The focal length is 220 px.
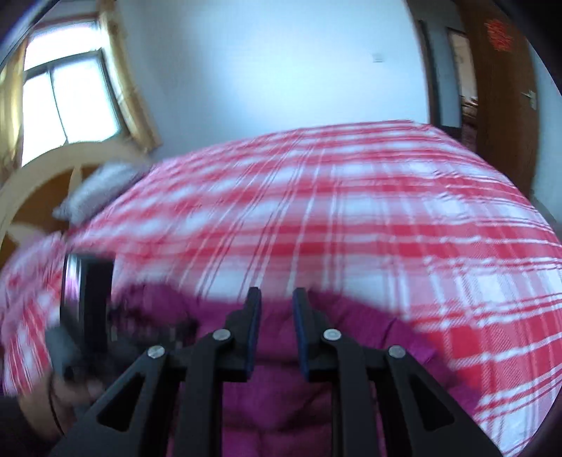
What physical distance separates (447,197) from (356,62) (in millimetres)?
1733

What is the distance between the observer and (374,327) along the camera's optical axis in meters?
0.164

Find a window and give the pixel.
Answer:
(67, 102)

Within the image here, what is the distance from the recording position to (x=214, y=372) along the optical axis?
61 millimetres

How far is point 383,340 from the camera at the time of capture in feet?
0.492

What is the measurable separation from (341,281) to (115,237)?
63.2 centimetres

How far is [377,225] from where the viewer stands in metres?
0.293

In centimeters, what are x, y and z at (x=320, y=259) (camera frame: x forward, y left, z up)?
(26.8, -6.0, -2.6)

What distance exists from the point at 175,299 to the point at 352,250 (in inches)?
8.90

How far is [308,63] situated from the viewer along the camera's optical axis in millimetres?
1366

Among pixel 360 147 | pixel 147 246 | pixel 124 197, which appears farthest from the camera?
pixel 124 197

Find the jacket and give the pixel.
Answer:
(278, 394)

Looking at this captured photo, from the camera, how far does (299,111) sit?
5.412 ft

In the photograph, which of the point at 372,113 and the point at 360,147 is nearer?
the point at 360,147

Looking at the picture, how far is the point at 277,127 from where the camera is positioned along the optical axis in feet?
5.792

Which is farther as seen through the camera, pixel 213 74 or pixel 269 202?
pixel 213 74

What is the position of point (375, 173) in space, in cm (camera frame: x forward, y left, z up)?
(43.0, -22.9, 14.4)

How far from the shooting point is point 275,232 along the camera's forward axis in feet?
1.105

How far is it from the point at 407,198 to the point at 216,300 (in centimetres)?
34.7
